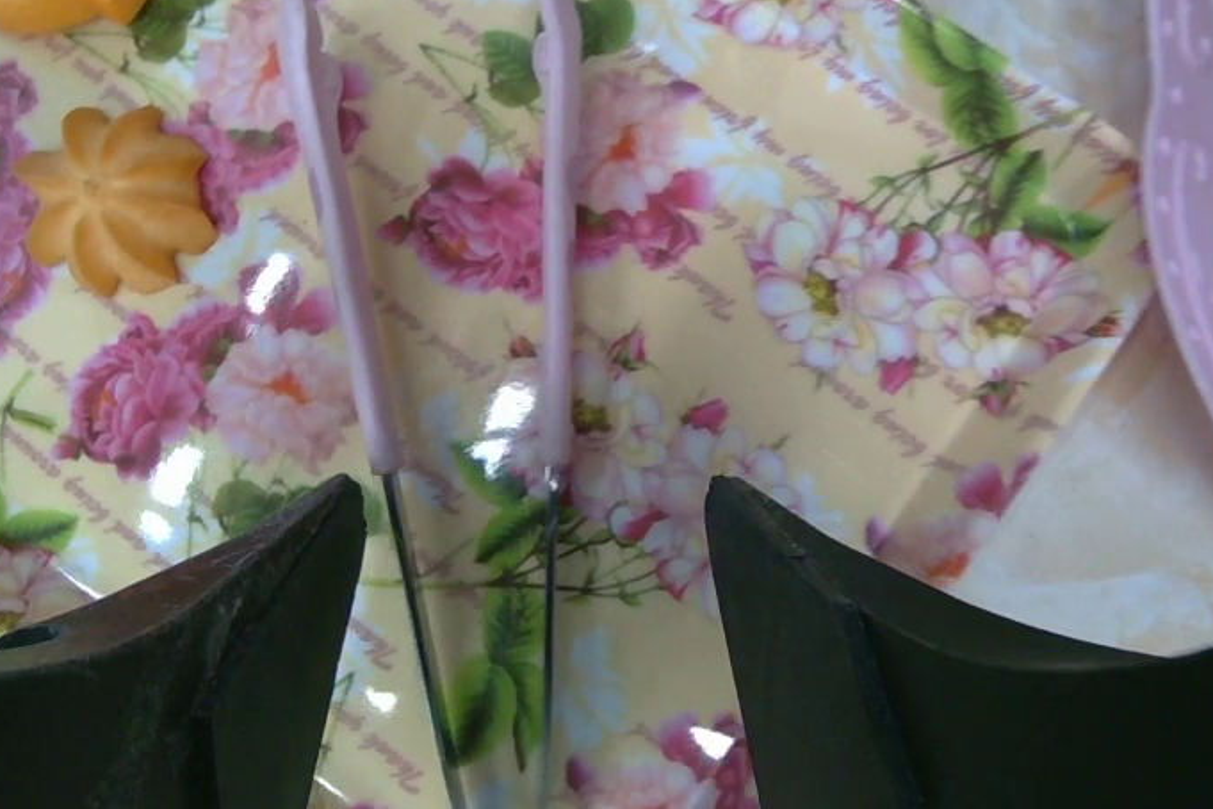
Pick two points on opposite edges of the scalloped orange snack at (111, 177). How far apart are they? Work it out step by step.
Physical span: about 3.8 cm
Edges: (103, 115), (127, 288)
Span in the image = sqrt((127 - 103)^2 + (288 - 115)^2) = 175 px
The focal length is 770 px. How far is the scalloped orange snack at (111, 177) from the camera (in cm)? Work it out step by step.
Distance from the camera = focal length * physical span / span in the image = 770 * 3.8 / 175 = 16.7 cm
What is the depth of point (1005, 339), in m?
0.16
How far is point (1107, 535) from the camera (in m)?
0.16
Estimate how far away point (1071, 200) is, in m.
0.16
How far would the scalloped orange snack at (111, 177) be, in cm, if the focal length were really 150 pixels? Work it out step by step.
Distance from the camera = focal length * physical span / span in the image = 150 * 3.8 / 175 = 3.3 cm
